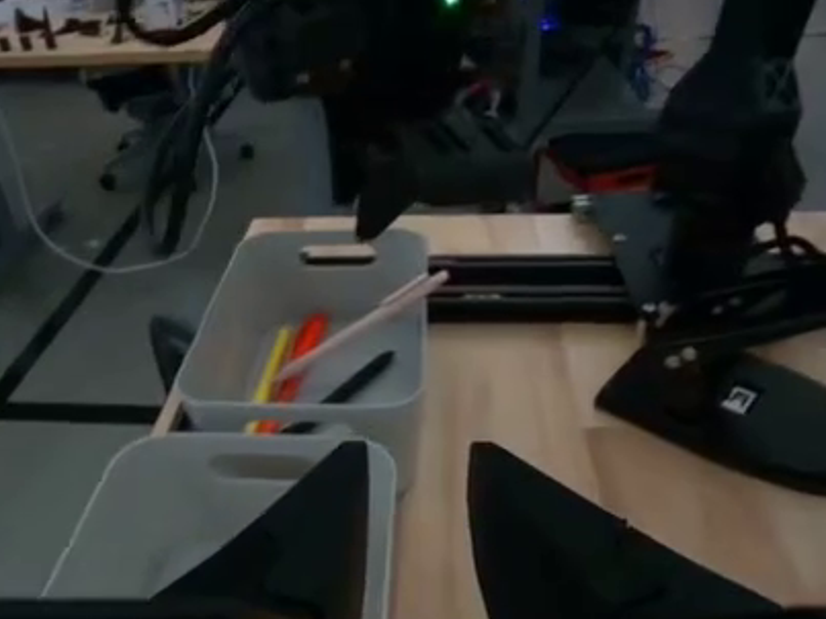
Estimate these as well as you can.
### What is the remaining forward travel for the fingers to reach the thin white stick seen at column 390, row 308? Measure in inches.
13.7 in in the pointing direction.

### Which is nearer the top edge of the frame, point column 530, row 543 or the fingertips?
The fingertips are nearer the top of the frame than point column 530, row 543.

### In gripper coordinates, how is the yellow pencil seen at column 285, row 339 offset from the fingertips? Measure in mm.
Go 75 mm left, 100 mm down and 388 mm forward.

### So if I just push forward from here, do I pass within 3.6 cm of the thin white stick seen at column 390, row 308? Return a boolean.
false

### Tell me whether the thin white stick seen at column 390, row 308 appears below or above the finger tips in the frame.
The thin white stick seen at column 390, row 308 appears above the finger tips in the frame.

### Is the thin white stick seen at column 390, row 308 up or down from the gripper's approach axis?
It's down.

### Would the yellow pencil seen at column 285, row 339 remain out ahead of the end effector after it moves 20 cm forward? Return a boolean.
true

